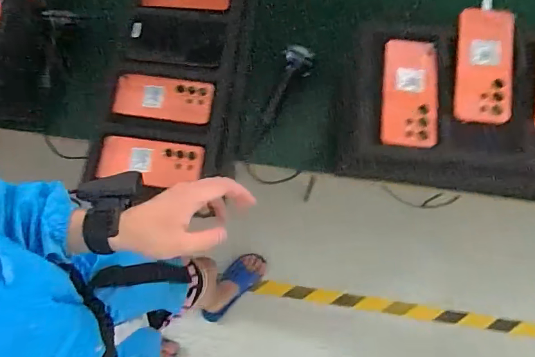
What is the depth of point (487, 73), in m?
0.63
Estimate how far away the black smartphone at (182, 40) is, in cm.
80.0
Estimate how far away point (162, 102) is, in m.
0.74
